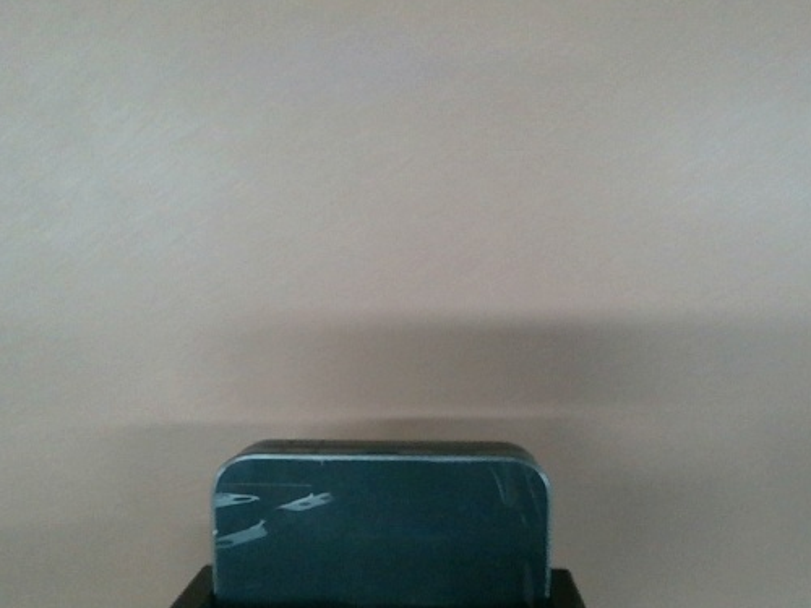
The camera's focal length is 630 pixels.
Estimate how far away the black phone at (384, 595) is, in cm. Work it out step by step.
True span ~ 7.3 cm
Edges: (214, 595), (545, 595)
Apparent span = 545 - 214 = 331 px
Distance from the camera = focal length * true span / apparent span = 630 * 7.3 / 331 = 13.9 cm
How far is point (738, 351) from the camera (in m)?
0.220
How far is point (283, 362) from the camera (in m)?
0.204
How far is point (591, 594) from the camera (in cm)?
22.9
